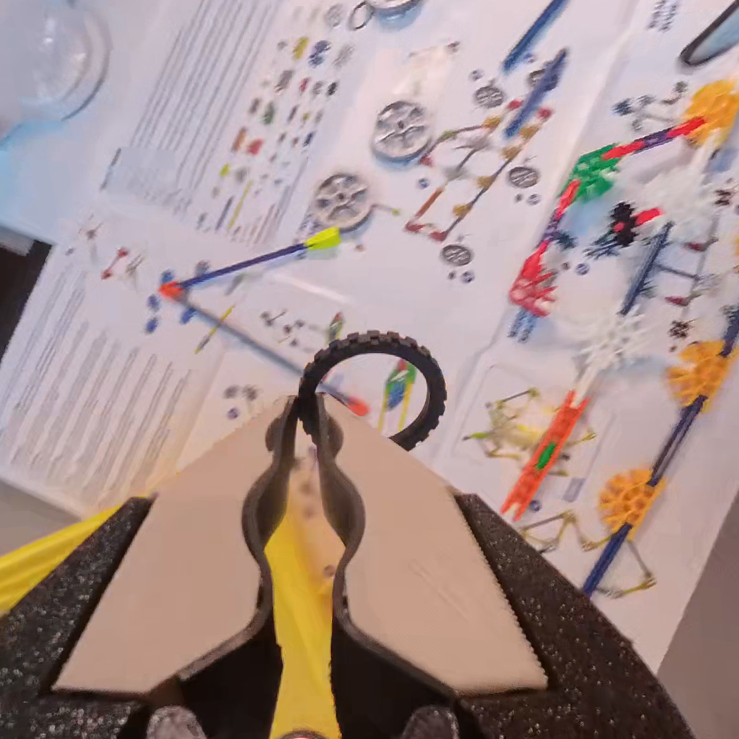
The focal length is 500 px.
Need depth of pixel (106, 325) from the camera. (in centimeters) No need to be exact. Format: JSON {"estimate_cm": 32}
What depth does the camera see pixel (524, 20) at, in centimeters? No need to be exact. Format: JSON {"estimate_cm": 35}
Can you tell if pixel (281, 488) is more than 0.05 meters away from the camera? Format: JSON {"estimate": true}
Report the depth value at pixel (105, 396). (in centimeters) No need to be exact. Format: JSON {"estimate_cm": 31}
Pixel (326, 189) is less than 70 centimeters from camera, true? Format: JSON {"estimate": true}
